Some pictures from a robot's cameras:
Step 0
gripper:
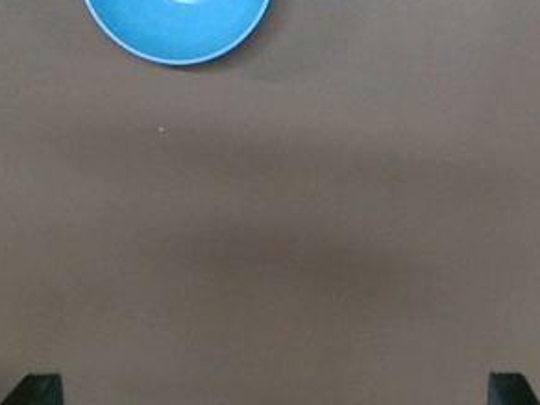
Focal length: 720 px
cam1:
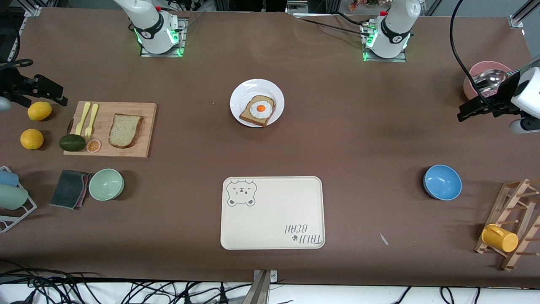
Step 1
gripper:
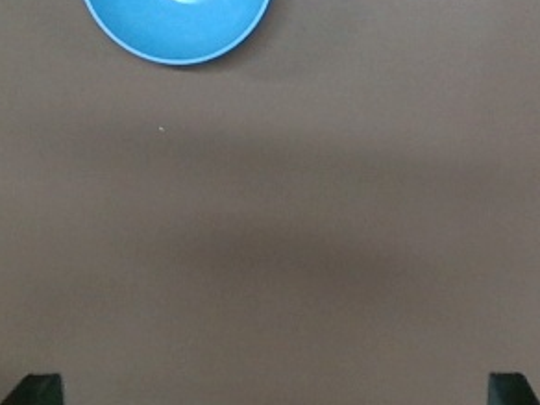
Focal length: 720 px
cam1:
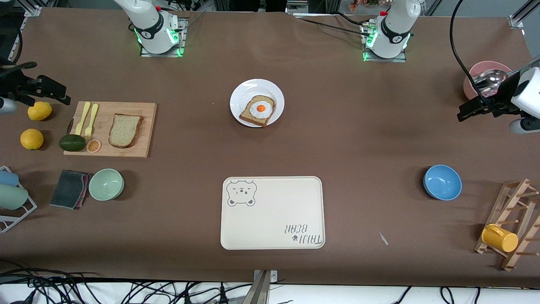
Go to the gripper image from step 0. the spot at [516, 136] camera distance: 53.8cm.
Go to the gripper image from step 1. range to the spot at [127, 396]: 62.4cm.
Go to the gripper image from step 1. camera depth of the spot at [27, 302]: 60.8cm.
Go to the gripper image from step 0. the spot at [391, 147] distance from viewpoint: 54.9cm.
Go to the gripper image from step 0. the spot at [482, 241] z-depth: 56.3cm.
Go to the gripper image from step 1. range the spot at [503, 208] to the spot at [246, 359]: 24.1cm.
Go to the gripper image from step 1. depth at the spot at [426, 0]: 51.6cm.
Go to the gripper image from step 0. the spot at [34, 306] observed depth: 60.9cm.
